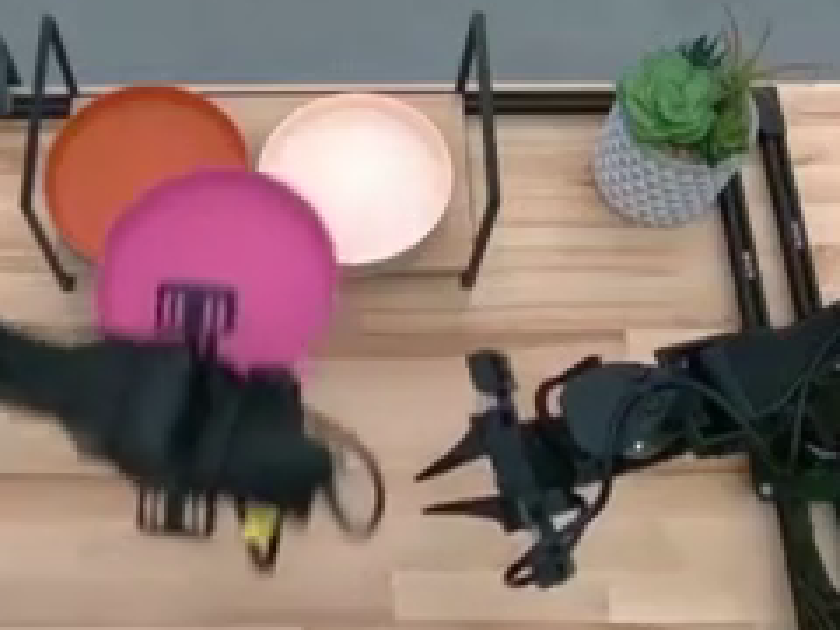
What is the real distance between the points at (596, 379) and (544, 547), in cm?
14.7
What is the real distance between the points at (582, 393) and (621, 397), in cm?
2.6
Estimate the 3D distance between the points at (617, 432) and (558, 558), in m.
0.134
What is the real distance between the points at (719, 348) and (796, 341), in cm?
5.1
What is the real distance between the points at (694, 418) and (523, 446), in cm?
11.8
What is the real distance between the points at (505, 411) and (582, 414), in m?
0.123
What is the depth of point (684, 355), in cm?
80.8
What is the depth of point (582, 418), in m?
0.746
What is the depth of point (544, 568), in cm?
81.3
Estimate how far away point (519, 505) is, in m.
0.847
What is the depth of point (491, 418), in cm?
85.3
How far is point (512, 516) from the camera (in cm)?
84.3
